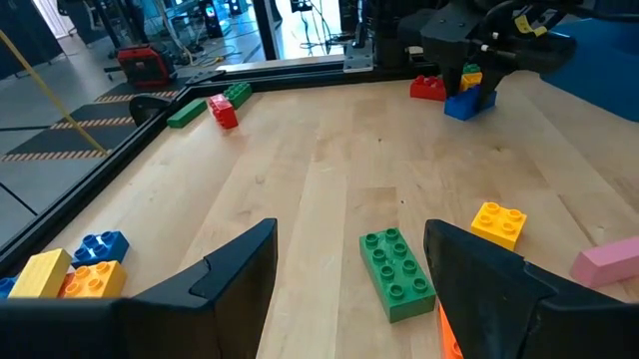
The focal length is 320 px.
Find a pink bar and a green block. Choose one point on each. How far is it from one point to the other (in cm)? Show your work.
Pink bar: pixel (606, 263), depth ≈ 20.1 cm
Green block: pixel (404, 288), depth ≈ 21.2 cm
Gap across the image ≈ 12.6 cm
Depth gap = 21.2 - 20.1 = 1.1 cm
Total distance = √(gap across the image² + depth gap²) = √(12.6² + 1.1²) = 12.6 cm
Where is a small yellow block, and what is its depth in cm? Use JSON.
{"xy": [497, 222], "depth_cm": 24.5}
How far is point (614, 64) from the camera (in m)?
0.358
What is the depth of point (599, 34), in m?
0.453
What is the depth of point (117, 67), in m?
3.830
